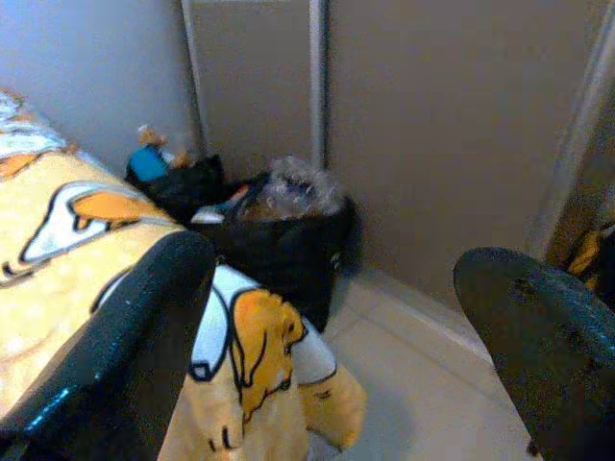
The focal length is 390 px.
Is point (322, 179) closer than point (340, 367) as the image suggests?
No

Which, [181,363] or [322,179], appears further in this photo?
[322,179]

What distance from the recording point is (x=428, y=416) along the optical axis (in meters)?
0.866

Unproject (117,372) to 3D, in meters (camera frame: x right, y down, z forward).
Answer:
(-0.028, 0.021, 0.057)

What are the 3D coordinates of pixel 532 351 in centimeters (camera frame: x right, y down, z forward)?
(4.4, 2.4, 7.5)

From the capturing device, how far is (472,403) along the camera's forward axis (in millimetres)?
889

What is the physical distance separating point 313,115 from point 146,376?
1.081 meters

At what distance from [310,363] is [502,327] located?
42.3cm

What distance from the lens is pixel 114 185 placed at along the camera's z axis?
0.521 m

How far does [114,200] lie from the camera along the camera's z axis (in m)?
0.463

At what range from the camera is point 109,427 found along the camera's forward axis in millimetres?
56

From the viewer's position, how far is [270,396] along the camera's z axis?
0.381m

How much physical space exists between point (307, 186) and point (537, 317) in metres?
1.024

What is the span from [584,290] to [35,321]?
347mm

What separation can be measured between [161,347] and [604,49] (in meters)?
0.799

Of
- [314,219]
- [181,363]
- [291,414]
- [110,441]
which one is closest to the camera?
[110,441]

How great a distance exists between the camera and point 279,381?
15.45 inches

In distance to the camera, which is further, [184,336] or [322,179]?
[322,179]

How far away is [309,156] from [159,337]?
3.704 feet

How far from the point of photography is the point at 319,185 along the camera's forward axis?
107.7cm

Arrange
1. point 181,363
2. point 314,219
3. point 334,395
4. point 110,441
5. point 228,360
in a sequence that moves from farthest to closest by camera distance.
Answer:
1. point 314,219
2. point 334,395
3. point 228,360
4. point 181,363
5. point 110,441

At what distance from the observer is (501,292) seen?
0.084 meters

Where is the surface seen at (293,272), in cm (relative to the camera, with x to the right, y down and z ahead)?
(-3.3, 12.1, 101.4)
